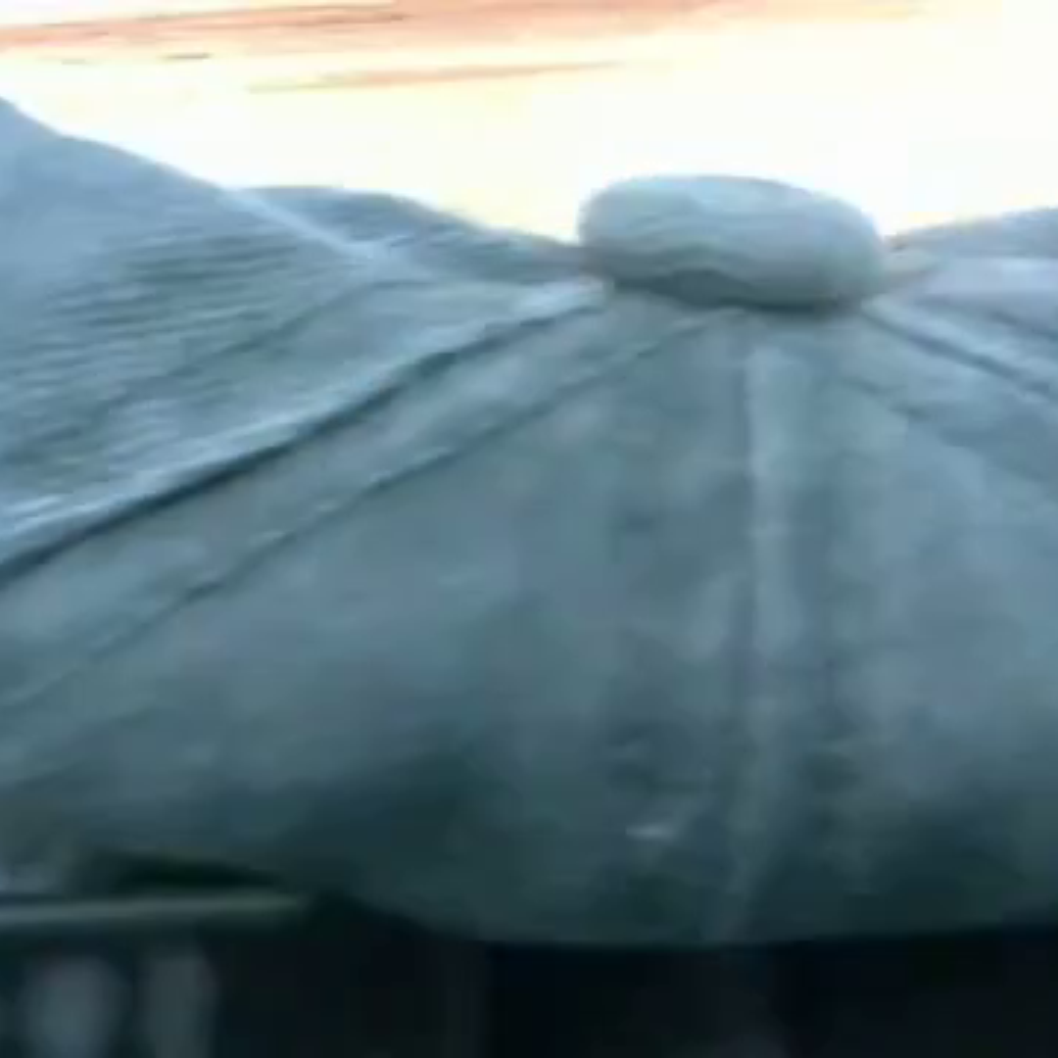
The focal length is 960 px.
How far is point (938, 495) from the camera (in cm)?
7.1
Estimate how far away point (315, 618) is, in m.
0.065
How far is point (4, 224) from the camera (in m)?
0.075
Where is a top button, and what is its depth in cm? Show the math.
Pixel: (727, 239)
Edge pixels: (579, 228), (884, 252)
Size in pixels = sqrt((884 - 579)^2 + (252 - 228)^2) = 306 px
True size: about 2.5 cm
Depth = focal length * true size / size in pixels = 960 * 2.5 / 306 = 7.8 cm
